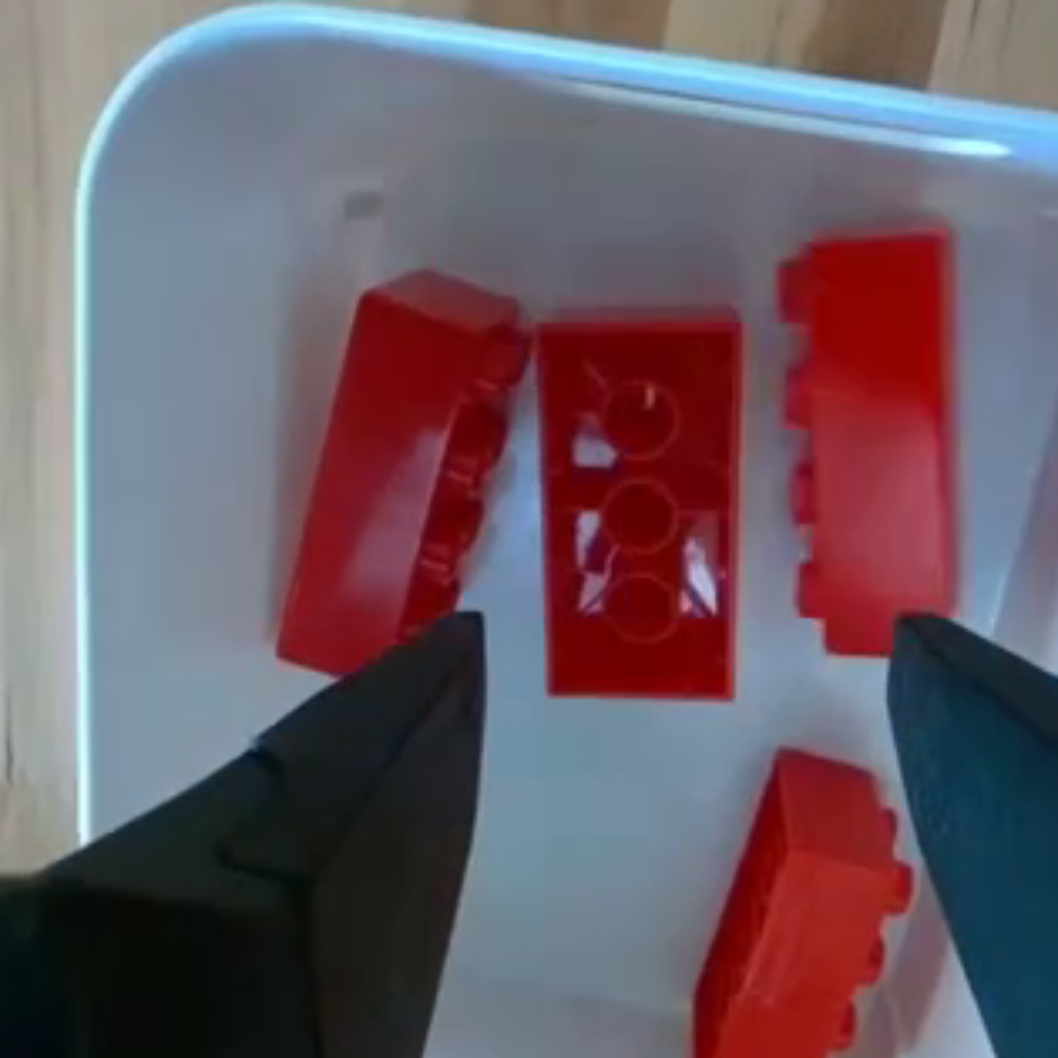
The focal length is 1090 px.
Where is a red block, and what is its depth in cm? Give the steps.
Location: (438, 347)
Edges: (319, 456), (482, 497)
Size in pixels = sqrt((482 - 319)^2 + (497 - 456)^2) = 168 px
Real size: about 2.7 cm
Depth = focal length * real size / size in pixels = 1090 * 2.7 / 168 = 17.5 cm
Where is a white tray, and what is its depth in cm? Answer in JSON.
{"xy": [438, 149], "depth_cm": 18.7}
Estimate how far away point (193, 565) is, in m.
0.155
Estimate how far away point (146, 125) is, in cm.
11.5
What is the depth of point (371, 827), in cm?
6.5
